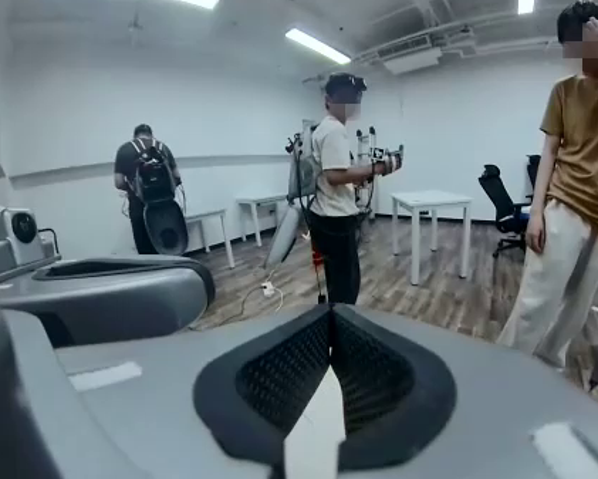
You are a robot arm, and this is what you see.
[request] Camera-to-point column 414, row 151 range? Reply in plain English.
[reply] 2.90 meters or so.
[request] Camera-to-point column 272, row 27 range? Reply in plain English.
[reply] 2.02 meters or so.
[request] Camera-to-point column 438, row 70 range? Reply in plain English.
[reply] 2.16 meters or so.
[request] Camera-to-point column 253, row 282 range? Reply in plain English.
[reply] 2.13 meters or so.
[request] Camera-to-point column 433, row 137 range? Reply in plain English.
[reply] 2.60 meters or so.
[request] Camera-to-point column 497, row 60 range? Reply in plain English.
[reply] 1.48 meters or so.
